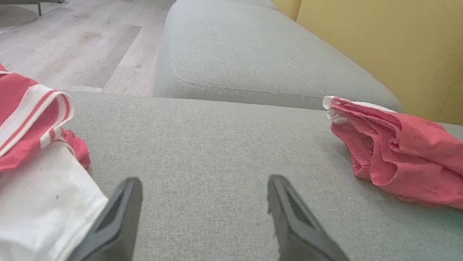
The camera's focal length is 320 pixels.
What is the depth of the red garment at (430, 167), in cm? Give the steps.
Physical size ≈ 7.3 cm
Edges: (421, 203), (442, 127)
Apparent size = √((442 - 421)² + (203 - 127)²) = 79 px
Depth = focal length · physical size / apparent size = 320 · 7.3 / 79 = 29.6 cm
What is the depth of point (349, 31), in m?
1.082
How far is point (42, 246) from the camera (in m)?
0.202
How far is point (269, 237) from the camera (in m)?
0.256
